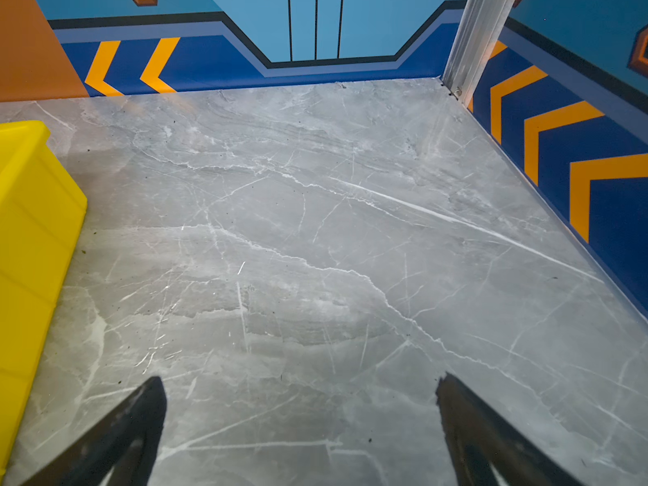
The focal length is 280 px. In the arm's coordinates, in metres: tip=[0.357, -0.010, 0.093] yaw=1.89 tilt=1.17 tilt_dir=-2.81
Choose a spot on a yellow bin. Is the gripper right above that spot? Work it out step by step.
Yellow bin: at (0, 200)
Spot straight below the gripper: (306, 431)
Error right in the image: about -0.184 m
Error up in the image: about 0.097 m
Image right, in the arm's axes = (cos(yaw), sin(yaw)) = (cos(1.89), sin(1.89)) = (-0.314, 0.949)
Image up, in the arm's axes = (-sin(yaw), cos(yaw)) = (-0.949, -0.314)
Move = error right * image right + error up * image up = -0.184 * (-0.314, 0.949) + 0.097 * (-0.949, -0.314) = (-0.034, -0.205) m
Goal = tip + move = (0.357, -0.010) + (-0.034, -0.205) = (0.323, -0.215) m
Length of the move = sqrt((-0.034)^2 + (-0.205)^2) = 0.208 m
Lined up (within 0.02 m)? 0.208 >= 0.02, so no
